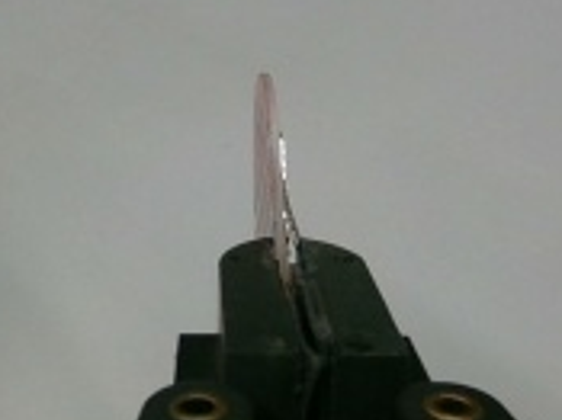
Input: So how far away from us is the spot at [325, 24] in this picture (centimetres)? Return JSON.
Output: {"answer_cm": 35}
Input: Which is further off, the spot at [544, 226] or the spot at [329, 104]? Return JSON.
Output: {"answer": "spot at [329, 104]"}
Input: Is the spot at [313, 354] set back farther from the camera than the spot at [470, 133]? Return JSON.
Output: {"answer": false}
